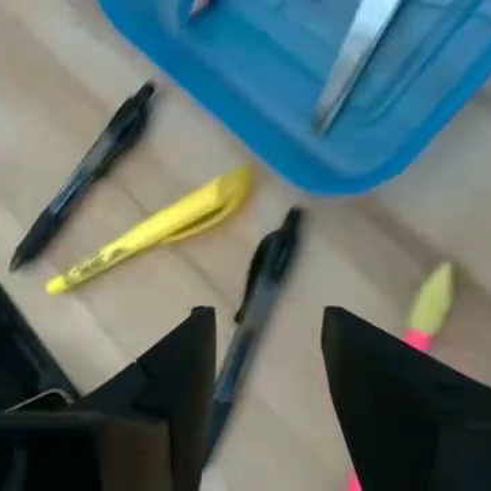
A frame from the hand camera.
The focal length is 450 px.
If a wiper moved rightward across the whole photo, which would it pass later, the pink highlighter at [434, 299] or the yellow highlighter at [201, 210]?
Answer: the pink highlighter
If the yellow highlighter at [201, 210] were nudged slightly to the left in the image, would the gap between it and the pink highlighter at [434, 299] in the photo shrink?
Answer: no
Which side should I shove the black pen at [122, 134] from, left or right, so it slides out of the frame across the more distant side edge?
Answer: left
